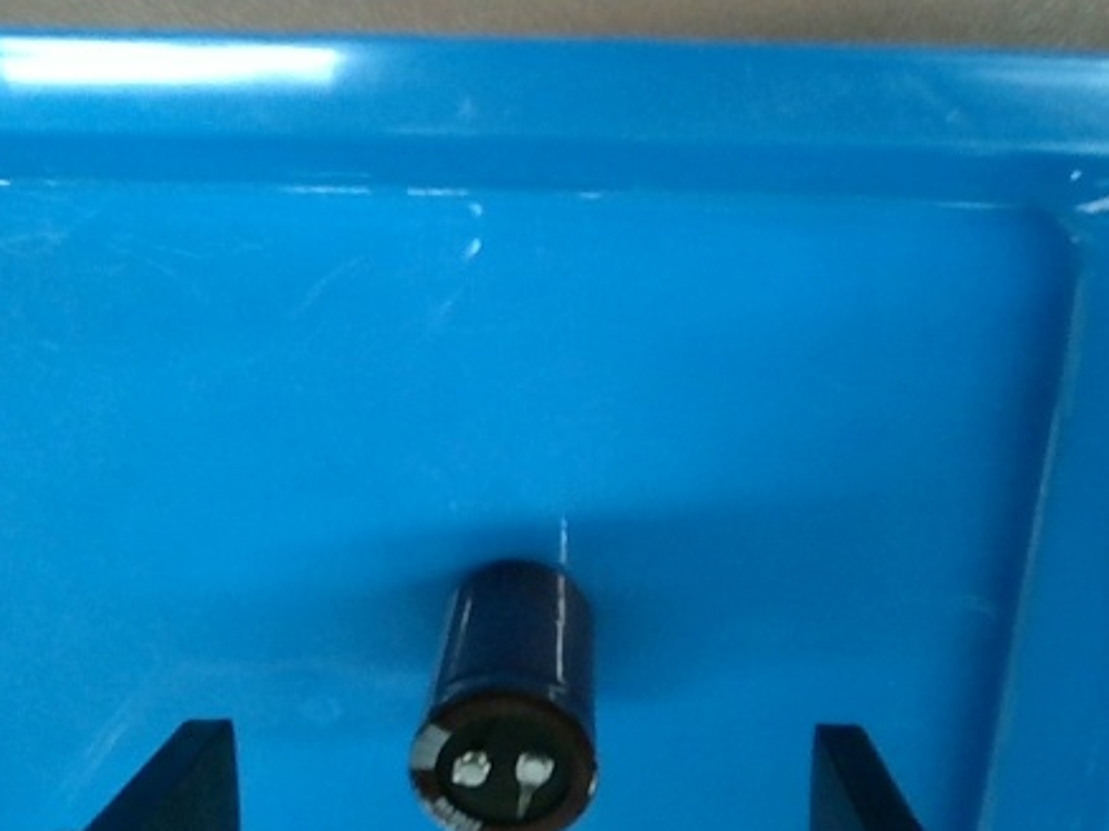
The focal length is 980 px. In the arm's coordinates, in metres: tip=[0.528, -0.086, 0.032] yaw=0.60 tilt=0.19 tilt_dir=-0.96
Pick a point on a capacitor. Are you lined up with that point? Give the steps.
Capacitor: pixel (507, 703)
Where the gripper would land: (523, 779)
Gap right in the image ≈ -0.001 m
Gap up in the image ≈ 0.021 m
Image right, in the arm's axes = (cos(yaw), sin(yaw)) = (cos(0.60), sin(0.60)) = (0.825, 0.565)
Image up, in the arm's axes = (-sin(yaw), cos(yaw)) = (-0.565, 0.825)
Move = gap right × image right + gap up × image up = -0.001 × (0.825, 0.565) + 0.021 × (-0.565, 0.825) = (-0.013, 0.017) m
Target = tip + move = (0.528, -0.086) + (-0.013, 0.017) = (0.515, -0.069) m
Length of the move = √((-0.013)² + 0.017²) = 0.021 m
Lined up (within 0.02 m)? 0.021 ≥ 0.02, so no
